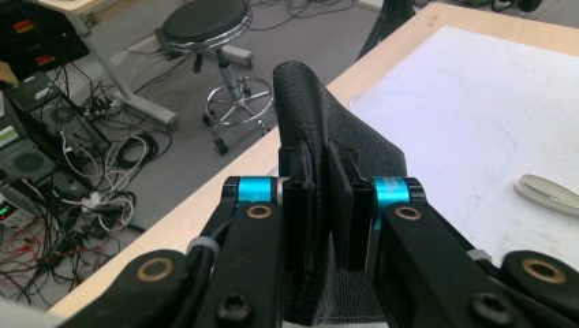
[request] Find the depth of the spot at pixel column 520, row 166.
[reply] Around 329 millimetres.
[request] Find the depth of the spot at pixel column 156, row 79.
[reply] Around 1773 millimetres.
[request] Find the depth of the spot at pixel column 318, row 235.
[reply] Around 101 millimetres.
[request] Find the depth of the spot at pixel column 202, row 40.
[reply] Around 917 millimetres.
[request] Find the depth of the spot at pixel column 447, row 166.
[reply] Around 344 millimetres.
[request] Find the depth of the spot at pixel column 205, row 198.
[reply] Around 383 millimetres.
